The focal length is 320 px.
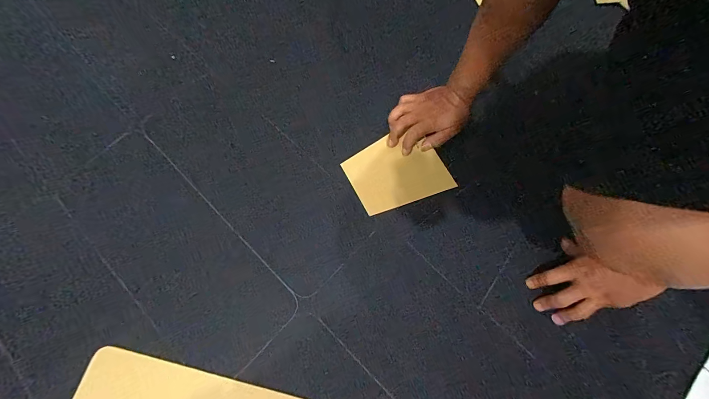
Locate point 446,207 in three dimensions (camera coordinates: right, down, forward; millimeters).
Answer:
(159, 14, 557)

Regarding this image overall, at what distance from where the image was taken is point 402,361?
0.492 m

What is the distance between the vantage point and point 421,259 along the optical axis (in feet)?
1.801

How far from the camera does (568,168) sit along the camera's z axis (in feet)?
1.678

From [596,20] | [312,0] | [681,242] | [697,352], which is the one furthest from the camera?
[312,0]

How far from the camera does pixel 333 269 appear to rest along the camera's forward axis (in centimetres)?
54.1

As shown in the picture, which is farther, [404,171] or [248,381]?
[404,171]

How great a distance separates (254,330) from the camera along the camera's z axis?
0.489 meters

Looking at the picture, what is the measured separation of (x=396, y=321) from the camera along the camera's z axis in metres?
0.517

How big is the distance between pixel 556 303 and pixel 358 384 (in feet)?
0.991

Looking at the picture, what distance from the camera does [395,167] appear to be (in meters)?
0.561

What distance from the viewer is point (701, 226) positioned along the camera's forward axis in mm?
223

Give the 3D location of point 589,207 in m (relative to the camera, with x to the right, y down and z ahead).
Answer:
(0.198, 0.007, 0.270)

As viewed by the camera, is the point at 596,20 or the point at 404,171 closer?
the point at 404,171

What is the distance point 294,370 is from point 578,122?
0.584m

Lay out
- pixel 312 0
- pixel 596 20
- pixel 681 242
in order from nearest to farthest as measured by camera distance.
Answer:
pixel 681 242 < pixel 596 20 < pixel 312 0

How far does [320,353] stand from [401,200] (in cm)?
27.0

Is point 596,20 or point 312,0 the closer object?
point 596,20

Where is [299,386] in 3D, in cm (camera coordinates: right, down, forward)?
(-7.8, 26.3, 45.0)

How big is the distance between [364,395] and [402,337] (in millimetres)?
100

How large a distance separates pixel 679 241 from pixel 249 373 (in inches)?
19.45

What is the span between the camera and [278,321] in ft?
1.599

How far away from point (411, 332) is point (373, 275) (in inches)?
4.18
